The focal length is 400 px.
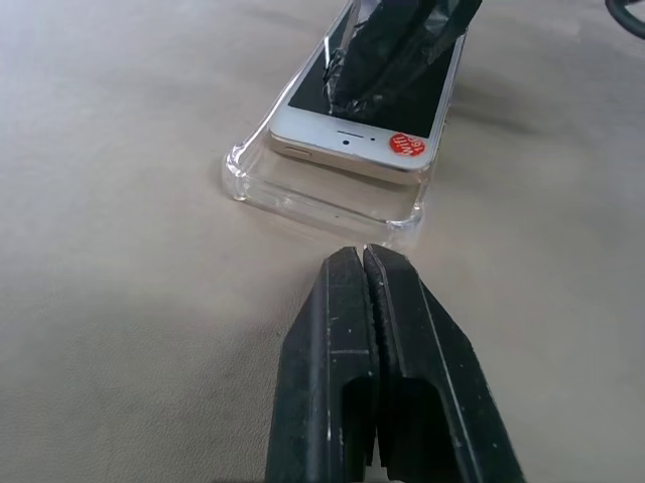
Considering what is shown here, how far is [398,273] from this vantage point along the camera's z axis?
79 millimetres

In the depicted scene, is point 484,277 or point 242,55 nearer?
point 484,277

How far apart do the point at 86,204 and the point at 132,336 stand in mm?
43

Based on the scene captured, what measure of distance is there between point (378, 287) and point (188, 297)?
0.161ft

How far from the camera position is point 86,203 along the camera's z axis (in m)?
0.11

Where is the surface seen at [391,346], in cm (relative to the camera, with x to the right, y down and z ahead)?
(1.1, 1.6, 6.1)

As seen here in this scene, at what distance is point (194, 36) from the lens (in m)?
0.17

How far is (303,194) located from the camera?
0.12 m

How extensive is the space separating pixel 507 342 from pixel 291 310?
0.05 meters

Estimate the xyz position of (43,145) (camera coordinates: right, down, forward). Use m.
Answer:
(-0.086, -0.030, 0.121)

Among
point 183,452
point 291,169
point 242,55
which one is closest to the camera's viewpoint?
point 183,452

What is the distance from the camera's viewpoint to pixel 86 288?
94 mm

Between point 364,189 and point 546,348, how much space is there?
0.07m

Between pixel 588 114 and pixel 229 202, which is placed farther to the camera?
pixel 588 114

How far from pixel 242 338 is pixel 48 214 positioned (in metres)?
0.06

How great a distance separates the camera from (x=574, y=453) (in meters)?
0.08

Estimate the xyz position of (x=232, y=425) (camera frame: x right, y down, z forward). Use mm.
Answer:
(-19, 38, 81)

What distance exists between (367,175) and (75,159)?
89mm

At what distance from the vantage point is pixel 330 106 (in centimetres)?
13.1

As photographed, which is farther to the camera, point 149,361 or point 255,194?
point 255,194

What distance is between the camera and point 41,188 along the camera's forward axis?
111 mm

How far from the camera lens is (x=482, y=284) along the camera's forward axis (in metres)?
0.11

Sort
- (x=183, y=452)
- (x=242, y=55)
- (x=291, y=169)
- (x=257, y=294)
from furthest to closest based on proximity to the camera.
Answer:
1. (x=242, y=55)
2. (x=291, y=169)
3. (x=257, y=294)
4. (x=183, y=452)
